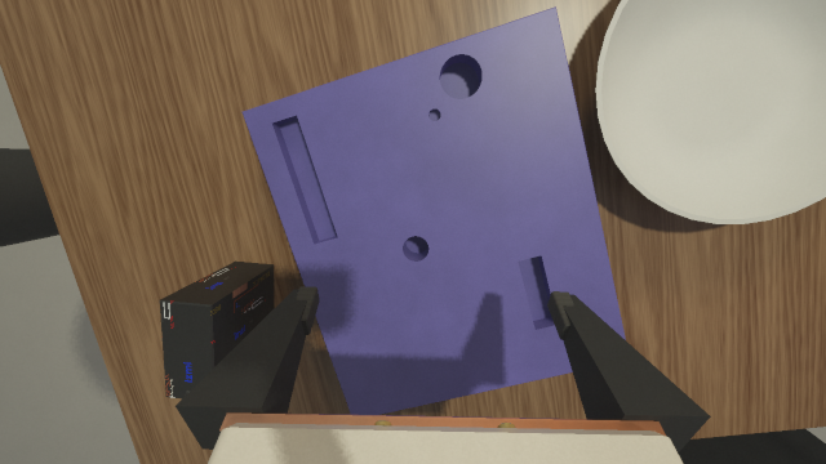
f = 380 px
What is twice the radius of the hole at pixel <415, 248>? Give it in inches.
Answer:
0.6 in
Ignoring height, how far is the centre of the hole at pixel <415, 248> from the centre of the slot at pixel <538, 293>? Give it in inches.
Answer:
3.1 in
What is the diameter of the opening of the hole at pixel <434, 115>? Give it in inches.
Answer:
0.3 in
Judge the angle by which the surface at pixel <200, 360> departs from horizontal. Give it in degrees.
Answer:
0°
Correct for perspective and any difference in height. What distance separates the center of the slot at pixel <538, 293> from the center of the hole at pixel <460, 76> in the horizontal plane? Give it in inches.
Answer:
5.3 in
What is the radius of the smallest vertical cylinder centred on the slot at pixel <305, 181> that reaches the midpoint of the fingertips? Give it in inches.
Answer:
3.5 in
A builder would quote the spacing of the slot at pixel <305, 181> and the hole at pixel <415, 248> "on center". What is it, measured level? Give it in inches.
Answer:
3.0 in
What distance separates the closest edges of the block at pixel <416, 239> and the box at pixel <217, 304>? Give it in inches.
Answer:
1.2 in
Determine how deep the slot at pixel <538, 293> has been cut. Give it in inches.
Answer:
0.5 in
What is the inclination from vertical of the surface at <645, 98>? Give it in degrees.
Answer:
88°
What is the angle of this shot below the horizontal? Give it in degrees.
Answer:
78°
